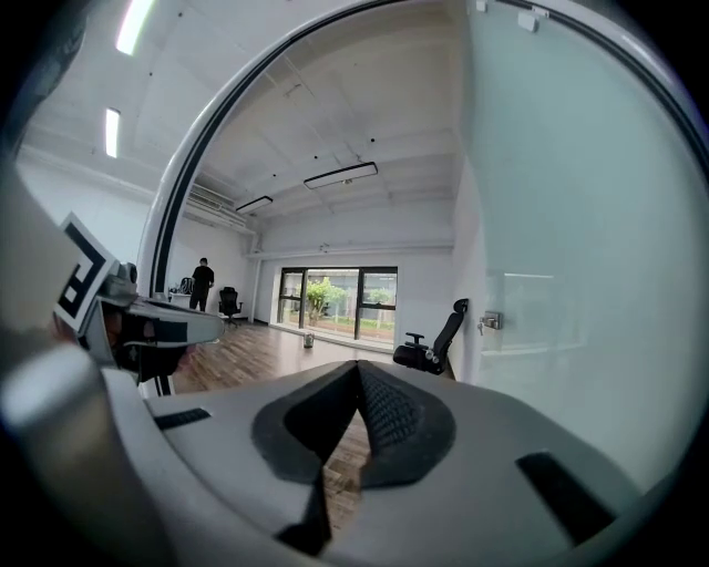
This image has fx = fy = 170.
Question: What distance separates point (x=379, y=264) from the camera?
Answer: 370.0 cm.

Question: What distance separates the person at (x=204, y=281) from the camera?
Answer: 338.6 cm.

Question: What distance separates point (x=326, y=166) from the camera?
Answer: 279.8 cm.

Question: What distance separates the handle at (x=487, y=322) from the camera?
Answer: 66.2 cm.

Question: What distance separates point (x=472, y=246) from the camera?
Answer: 150.4 cm.

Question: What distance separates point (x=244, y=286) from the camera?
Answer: 521.0 cm.

